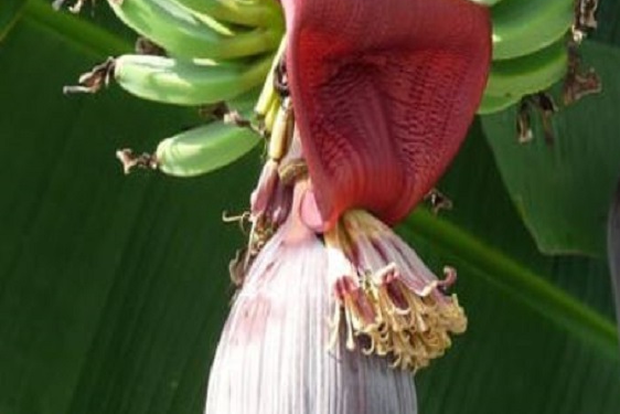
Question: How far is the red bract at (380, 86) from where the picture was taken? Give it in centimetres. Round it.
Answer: 171 cm

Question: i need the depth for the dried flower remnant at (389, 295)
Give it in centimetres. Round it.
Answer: 162 cm

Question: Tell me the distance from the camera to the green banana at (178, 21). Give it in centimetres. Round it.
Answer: 176 cm

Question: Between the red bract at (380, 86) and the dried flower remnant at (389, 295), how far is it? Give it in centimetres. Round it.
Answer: 15 cm

